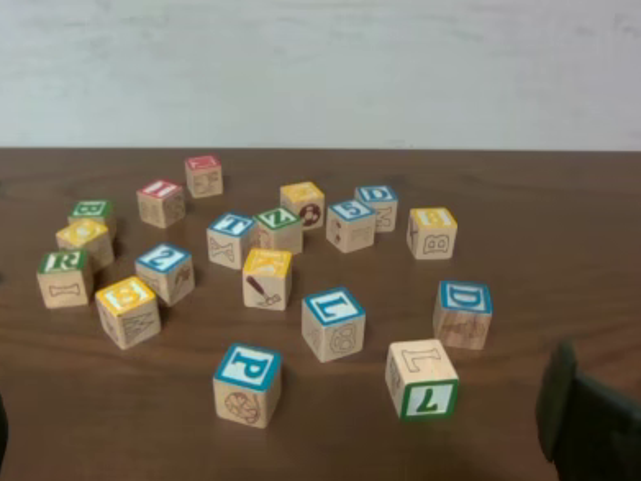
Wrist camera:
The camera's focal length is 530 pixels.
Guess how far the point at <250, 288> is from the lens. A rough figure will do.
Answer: The depth of the point at <250, 288> is 37 centimetres.
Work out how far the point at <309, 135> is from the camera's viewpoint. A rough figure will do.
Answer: The point at <309, 135> has a depth from the camera of 62 centimetres.
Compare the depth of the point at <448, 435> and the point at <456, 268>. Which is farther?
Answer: Between the point at <448, 435> and the point at <456, 268>, the more distant from the lens is the point at <456, 268>.
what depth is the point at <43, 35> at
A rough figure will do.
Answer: From the look of it, the point at <43, 35> is 54 centimetres from the camera.
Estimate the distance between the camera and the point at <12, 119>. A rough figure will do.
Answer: In this image, the depth of the point at <12, 119> is roughly 59 centimetres.
